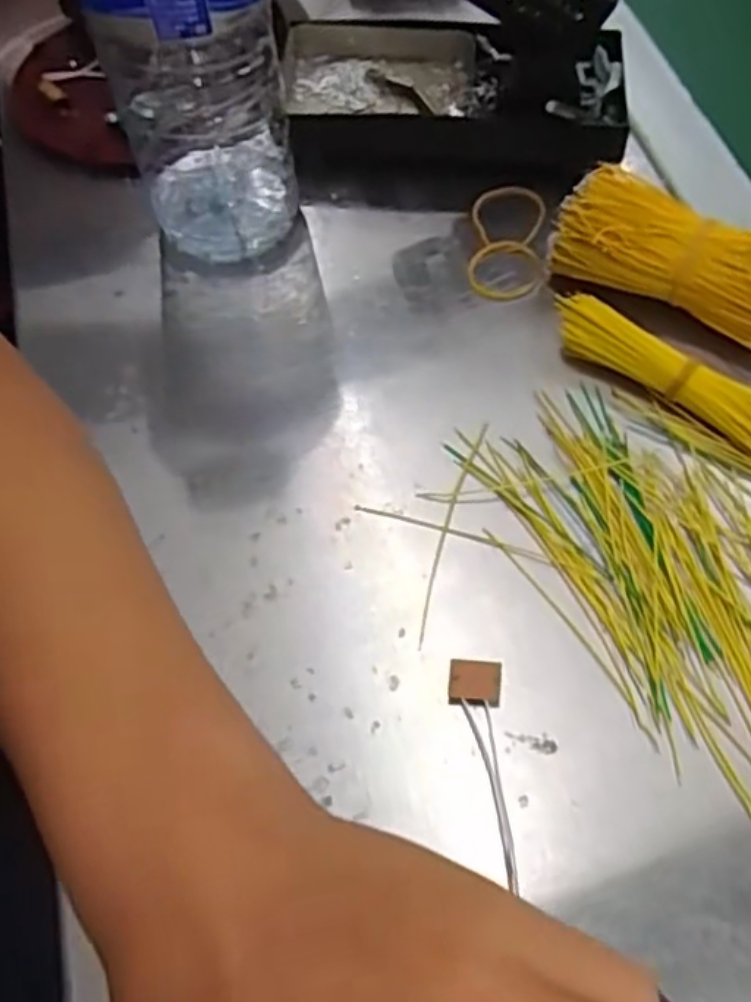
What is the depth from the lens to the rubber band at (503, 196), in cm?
37.7
